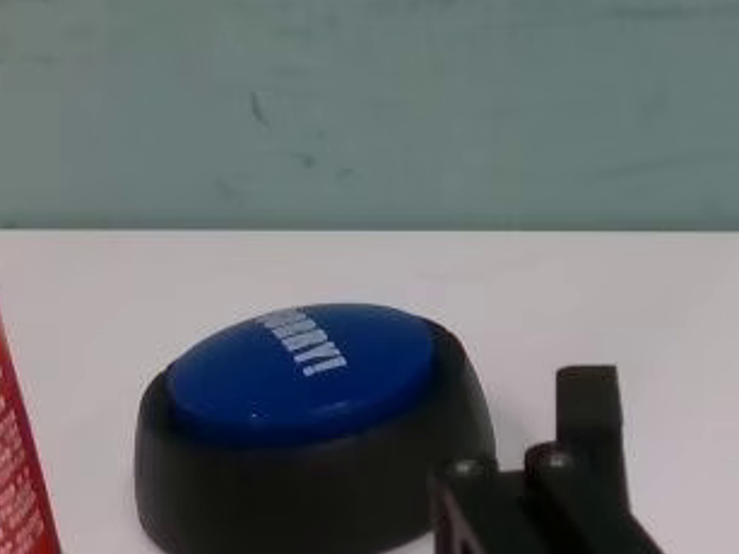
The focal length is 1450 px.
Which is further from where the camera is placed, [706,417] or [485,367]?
[485,367]

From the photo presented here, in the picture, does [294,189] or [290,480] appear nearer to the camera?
[290,480]

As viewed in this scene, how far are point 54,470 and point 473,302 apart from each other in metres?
0.139

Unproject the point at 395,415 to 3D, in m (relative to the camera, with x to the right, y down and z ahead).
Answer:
(0.006, 0.032, 0.337)

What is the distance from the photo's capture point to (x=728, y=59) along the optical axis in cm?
47.1

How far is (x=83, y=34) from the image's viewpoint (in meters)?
0.562

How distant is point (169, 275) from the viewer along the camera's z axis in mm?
529

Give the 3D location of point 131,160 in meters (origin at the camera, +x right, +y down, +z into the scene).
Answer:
(-0.091, -0.045, 0.576)

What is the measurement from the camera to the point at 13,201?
605 millimetres

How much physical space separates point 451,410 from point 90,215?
0.929 ft

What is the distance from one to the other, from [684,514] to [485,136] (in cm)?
21.2

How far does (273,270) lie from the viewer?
519 mm

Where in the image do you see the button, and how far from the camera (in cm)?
[299, 420], 33.1 cm

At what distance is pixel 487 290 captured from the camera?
1.558 ft

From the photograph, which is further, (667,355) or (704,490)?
(667,355)

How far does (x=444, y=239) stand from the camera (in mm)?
523

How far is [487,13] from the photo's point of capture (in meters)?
0.497

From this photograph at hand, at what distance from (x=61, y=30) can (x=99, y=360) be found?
0.157 meters
